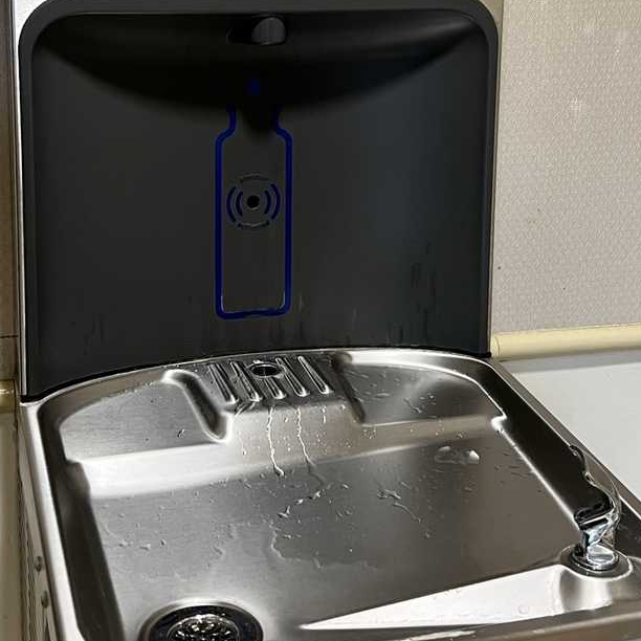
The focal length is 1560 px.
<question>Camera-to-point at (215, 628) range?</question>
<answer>117 centimetres.</answer>
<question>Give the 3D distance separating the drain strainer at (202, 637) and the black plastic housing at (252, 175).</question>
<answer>43 centimetres.</answer>
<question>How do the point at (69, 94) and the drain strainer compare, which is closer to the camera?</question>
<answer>The drain strainer.</answer>
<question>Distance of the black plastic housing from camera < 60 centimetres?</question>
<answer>No.</answer>
